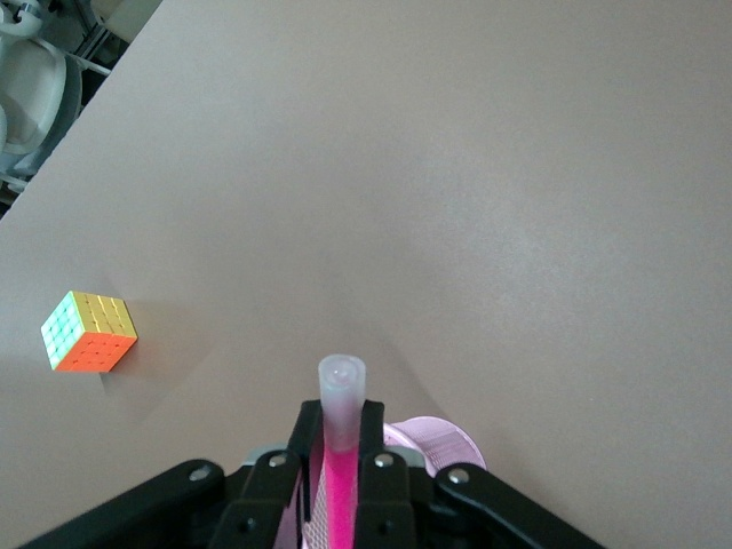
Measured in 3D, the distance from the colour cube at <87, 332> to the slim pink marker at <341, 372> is 39.5 cm.
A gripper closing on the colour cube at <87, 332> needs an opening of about 9.4 cm.
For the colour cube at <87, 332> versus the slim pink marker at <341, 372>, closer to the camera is the slim pink marker.
